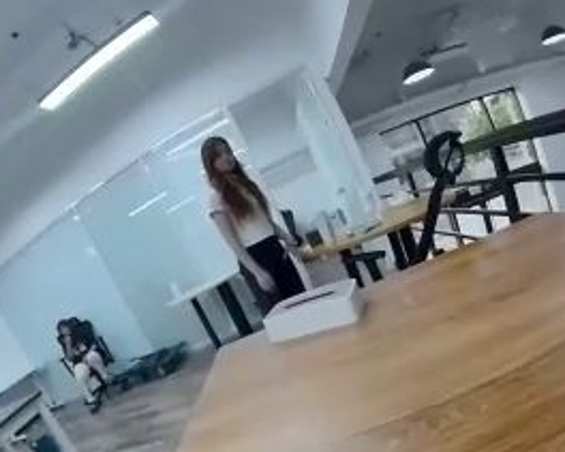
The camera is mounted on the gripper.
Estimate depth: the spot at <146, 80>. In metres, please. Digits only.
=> 3.45
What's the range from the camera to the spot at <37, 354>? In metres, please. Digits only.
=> 3.51
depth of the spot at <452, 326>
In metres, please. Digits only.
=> 0.46
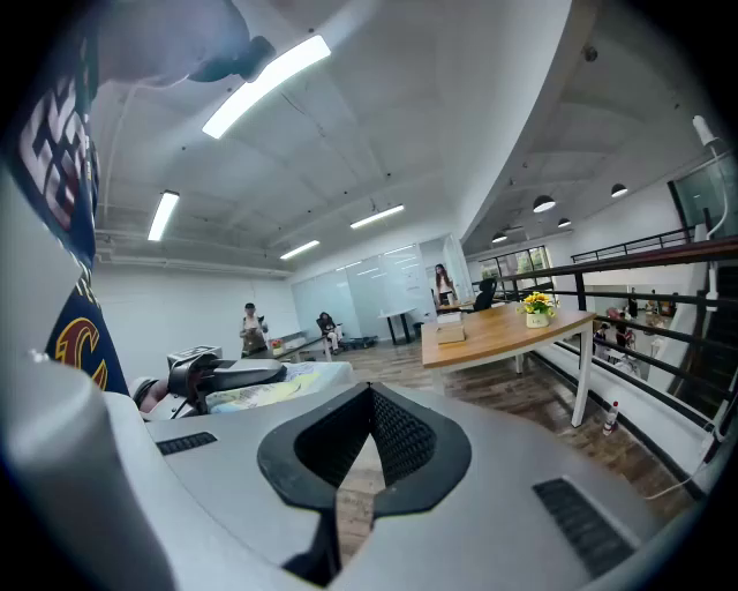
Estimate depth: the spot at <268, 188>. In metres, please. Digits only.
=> 2.81
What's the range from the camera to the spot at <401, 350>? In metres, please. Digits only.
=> 3.39
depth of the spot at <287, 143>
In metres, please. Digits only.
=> 2.03
